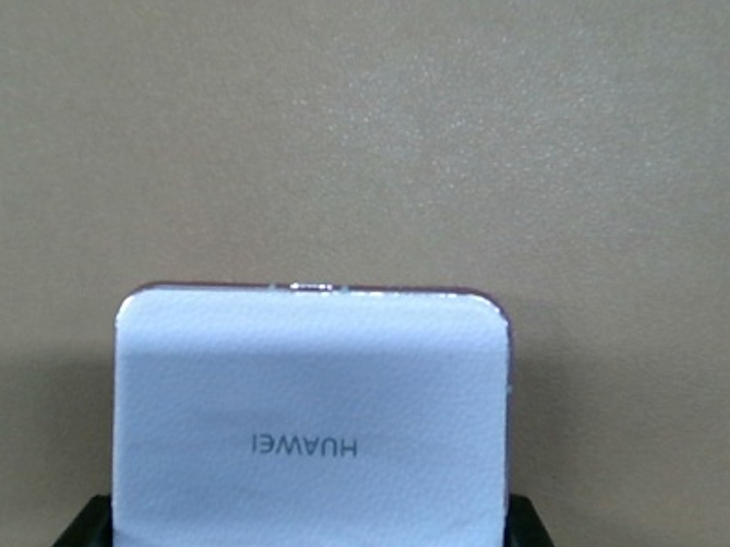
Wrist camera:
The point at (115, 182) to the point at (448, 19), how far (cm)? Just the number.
7.7
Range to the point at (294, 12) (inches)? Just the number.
5.8
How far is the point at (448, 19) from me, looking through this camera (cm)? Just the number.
14.7
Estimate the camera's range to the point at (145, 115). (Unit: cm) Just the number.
14.9
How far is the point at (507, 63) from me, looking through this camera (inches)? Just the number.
5.8
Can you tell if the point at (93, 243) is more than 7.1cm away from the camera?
Yes.
